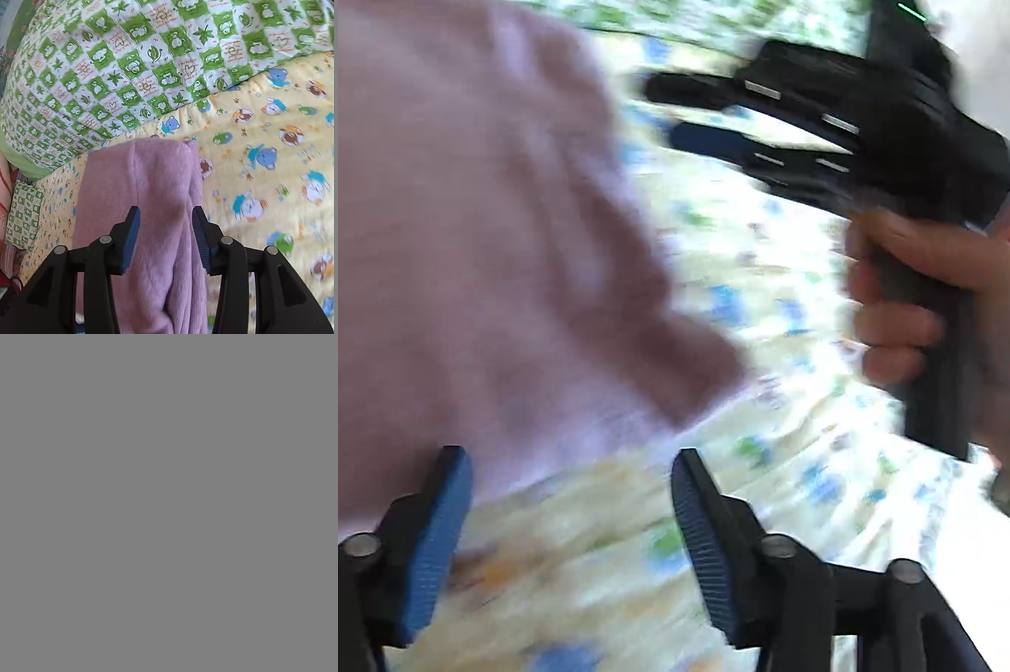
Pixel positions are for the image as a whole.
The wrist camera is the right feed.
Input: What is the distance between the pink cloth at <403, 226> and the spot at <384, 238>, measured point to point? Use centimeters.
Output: 0.8 centimeters
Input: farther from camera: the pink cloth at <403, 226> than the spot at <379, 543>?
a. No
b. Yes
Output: b. Yes
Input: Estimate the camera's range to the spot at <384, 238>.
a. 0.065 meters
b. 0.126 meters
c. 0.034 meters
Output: b. 0.126 meters
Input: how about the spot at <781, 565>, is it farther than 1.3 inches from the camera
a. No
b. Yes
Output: b. Yes
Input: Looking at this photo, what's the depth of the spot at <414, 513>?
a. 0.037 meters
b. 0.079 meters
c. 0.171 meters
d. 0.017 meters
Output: b. 0.079 meters
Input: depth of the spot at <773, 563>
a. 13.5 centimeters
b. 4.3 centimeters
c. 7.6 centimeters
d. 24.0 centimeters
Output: c. 7.6 centimeters
